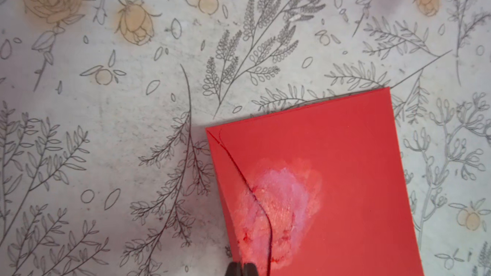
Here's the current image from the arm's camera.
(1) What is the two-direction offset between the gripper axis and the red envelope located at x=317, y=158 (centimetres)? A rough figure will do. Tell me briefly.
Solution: Roughly 4 cm right and 2 cm up.
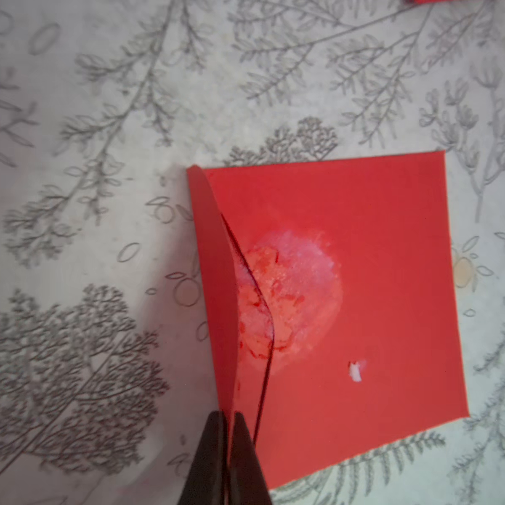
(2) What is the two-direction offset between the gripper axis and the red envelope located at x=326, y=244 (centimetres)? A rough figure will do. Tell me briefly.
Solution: Roughly 3 cm right and 5 cm up.
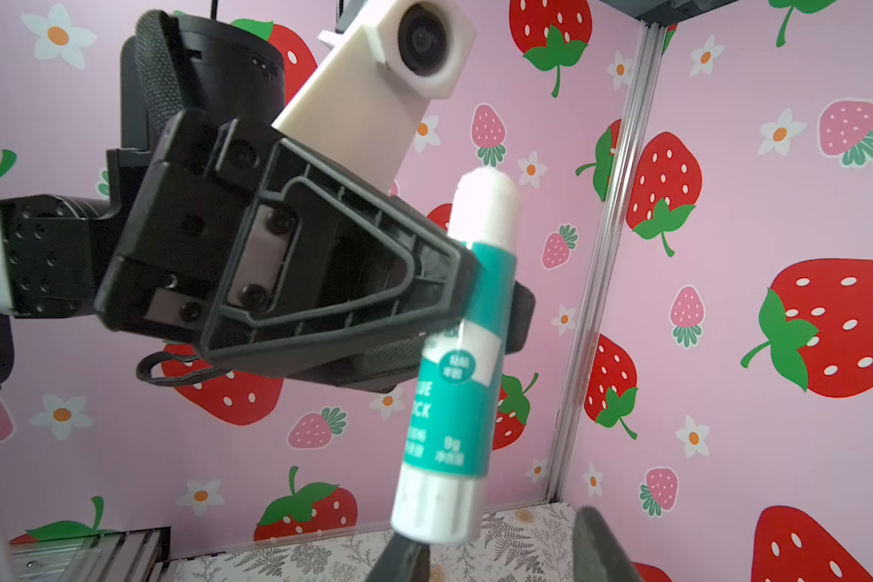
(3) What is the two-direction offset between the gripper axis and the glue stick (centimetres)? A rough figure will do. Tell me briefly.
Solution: Roughly 1 cm left and 3 cm up.
